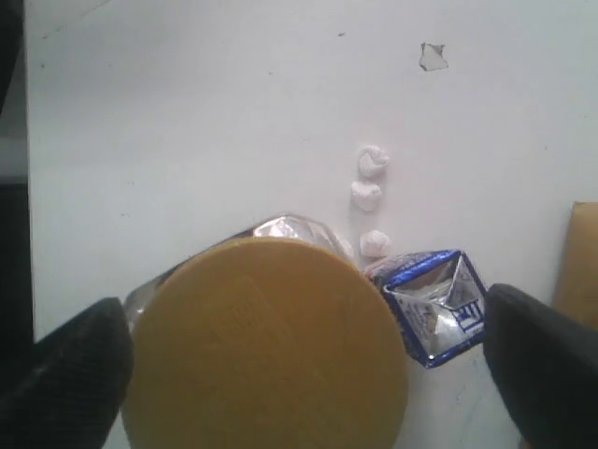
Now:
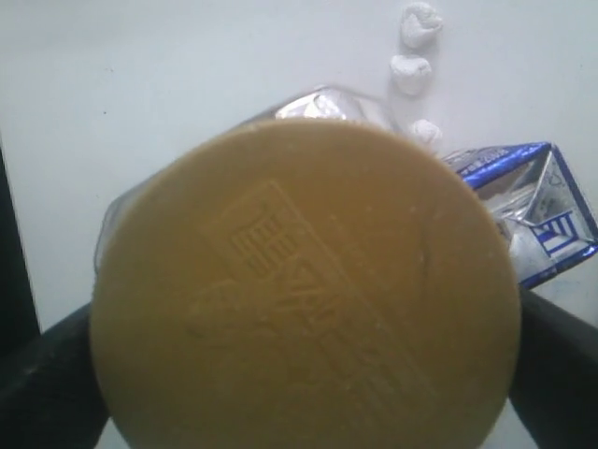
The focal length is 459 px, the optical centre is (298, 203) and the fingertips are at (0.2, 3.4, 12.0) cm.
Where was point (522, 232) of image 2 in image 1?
[445, 314]
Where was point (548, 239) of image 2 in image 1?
[463, 320]
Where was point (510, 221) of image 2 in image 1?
[436, 305]
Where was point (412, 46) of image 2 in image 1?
[367, 175]
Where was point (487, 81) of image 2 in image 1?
[424, 203]
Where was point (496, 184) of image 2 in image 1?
[424, 278]
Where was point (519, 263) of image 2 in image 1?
[443, 337]
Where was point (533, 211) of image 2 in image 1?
[451, 299]
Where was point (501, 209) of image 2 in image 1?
[428, 296]
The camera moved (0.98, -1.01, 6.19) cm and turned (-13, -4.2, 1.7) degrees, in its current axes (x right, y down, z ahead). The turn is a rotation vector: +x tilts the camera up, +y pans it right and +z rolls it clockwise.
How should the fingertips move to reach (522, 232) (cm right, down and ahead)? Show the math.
In image 1: (445, 314)
Lens distortion: small
Corrected for the turn = (445, 314) rotated by (13, 4.2, -1.7) degrees = (480, 204)
Parallax in x = 480 - 522 = -42 px
Pixels from centre = 480 - 298 = 182 px
Depth = (focal length * move right - pixels from centre * move ahead) / parallax = (459 * 0.98 - 182 * 6.19) / (-42) = (449.82 - 1126.58) / (-42) = -676.76 / (-42) = 16.1 cm
Right of the camera = (x - centre x) * depth / focal length = (522 - 298) * 16.1 / 459 = 7.9 cm
Down from the camera = (y - centre y) * depth / focal length = (232 - 203) * 16.1 / 459 = 1.0 cm
From the fingertips = (right, down, depth) - fingertips = (7.9, 1.0, 16.1) - (0.2, 3.4, 12.0) = (7.7, -2.4, 4.1) cm
Between the fingers? no
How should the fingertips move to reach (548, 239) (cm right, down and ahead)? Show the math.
In image 1: (463, 320)
Lens distortion: small
Corrected for the turn = (463, 320) rotated by (13, 4.2, -1.7) degrees = (498, 210)
Parallax in x = 498 - 548 = -50 px
Pixels from centre = 498 - 298 = 200 px
Depth = (focal length * move right - pixels from centre * move ahead) / parallax = (459 * 0.98 - 200 * 6.19) / (-50) = (449.82 - 1238) / (-50) = -788.18 / (-50) = 15.8 cm
Right of the camera = (x - centre x) * depth / focal length = (548 - 298) * 15.8 / 459 = 8.6 cm
Down from the camera = (y - centre y) * depth / focal length = (239 - 203) * 15.8 / 459 = 1.2 cm
From the fingertips = (right, down, depth) - fingertips = (8.6, 1.2, 15.8) - (0.2, 3.4, 12.0) = (8.4, -2.2, 3.8) cm
Between the fingers? no
